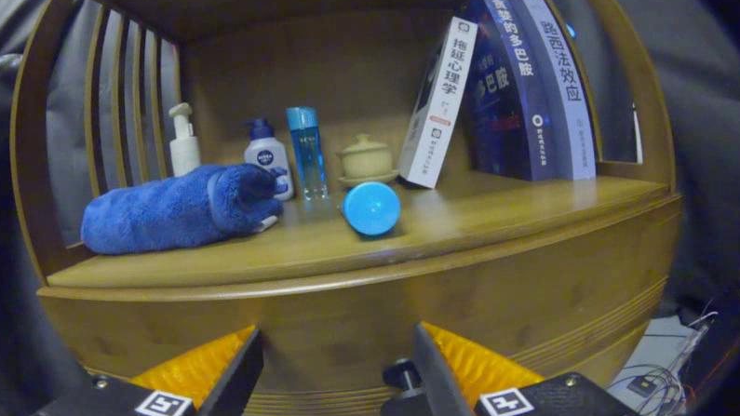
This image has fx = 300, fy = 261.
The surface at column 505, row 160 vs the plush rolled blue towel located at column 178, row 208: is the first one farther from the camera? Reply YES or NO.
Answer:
YES
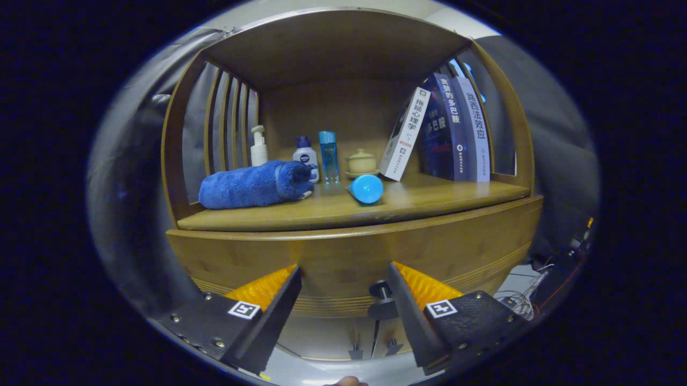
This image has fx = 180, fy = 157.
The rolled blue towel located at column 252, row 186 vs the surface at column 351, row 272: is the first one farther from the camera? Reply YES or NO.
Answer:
YES
